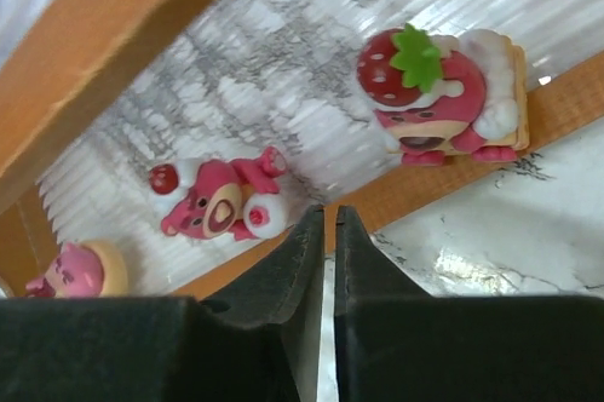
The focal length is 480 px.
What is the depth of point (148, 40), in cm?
7.9
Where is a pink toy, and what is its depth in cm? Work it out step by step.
Location: (208, 199)
Edges: (159, 209), (279, 191)
Size in the image = sqrt((279 - 159)**2 + (209 - 191)**2) = 121 px
Real size ~ 5.1 cm
Distance = focal length * real size / size in the image = 480 * 5.1 / 121 = 20.2 cm
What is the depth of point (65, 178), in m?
0.36
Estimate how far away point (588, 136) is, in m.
0.18
